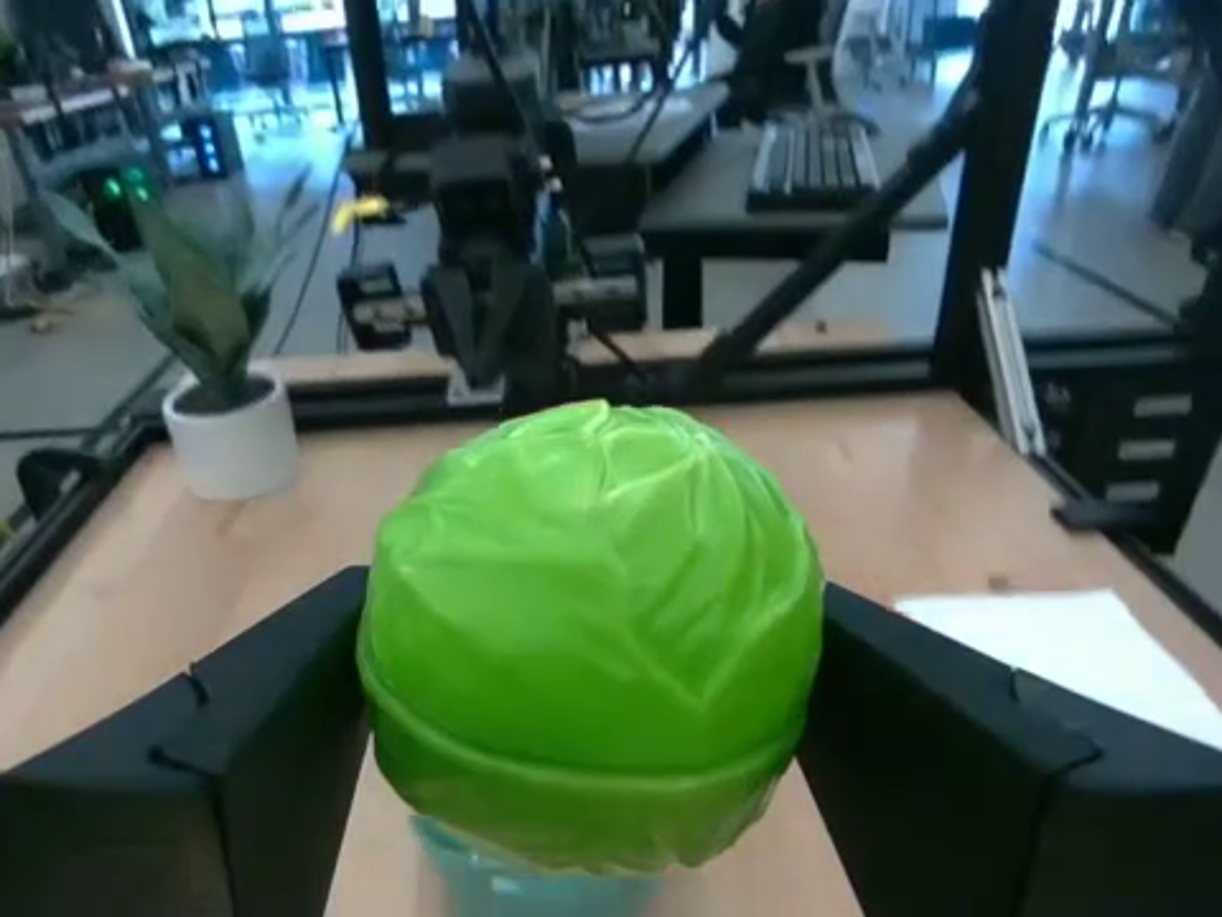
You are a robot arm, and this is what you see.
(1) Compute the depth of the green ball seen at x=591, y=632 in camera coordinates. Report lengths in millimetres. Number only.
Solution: 71
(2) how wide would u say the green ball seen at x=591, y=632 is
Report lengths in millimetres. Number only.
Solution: 45
